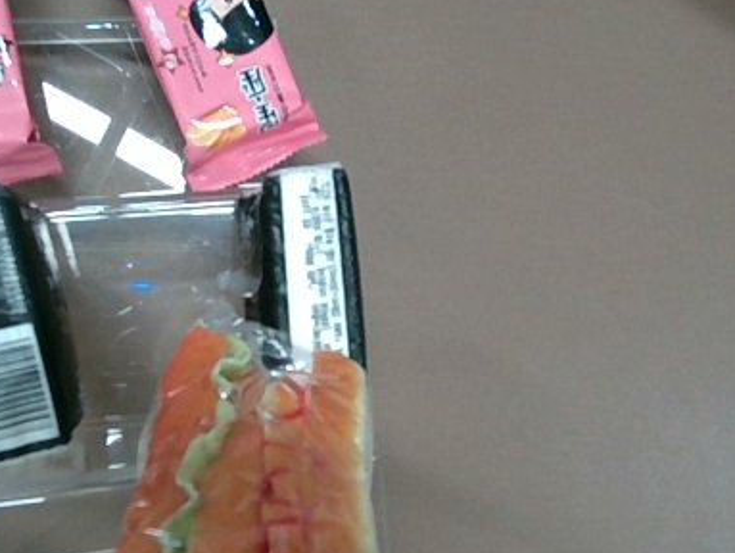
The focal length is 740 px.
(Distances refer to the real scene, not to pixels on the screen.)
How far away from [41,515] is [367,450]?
25.2cm

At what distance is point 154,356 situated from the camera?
32.9 centimetres

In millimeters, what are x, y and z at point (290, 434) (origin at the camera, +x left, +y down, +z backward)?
(13, 27, -124)

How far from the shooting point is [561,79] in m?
0.393

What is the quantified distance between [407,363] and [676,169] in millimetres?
180

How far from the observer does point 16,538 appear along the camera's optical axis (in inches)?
12.40

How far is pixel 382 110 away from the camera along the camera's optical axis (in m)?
0.366

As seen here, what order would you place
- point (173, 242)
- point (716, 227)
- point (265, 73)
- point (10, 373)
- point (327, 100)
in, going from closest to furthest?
1. point (10, 373)
2. point (265, 73)
3. point (173, 242)
4. point (327, 100)
5. point (716, 227)

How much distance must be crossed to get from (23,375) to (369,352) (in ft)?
0.643

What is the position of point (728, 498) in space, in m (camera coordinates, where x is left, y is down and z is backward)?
(-0.198, 0.123, -0.417)

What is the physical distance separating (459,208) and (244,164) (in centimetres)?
12.7

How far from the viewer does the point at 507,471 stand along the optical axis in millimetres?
381

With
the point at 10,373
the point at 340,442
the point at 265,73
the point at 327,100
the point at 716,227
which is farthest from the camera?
the point at 716,227

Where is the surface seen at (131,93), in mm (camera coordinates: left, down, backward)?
(107, -83, -331)

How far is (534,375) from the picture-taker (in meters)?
0.386

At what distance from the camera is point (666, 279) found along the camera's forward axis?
0.408 metres

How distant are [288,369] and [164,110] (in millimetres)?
232

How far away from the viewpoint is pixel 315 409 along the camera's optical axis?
0.422ft

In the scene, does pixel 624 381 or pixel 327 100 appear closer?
pixel 327 100

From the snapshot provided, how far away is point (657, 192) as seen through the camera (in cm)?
40.7

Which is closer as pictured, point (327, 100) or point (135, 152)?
point (135, 152)

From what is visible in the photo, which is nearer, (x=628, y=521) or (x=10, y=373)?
(x=10, y=373)
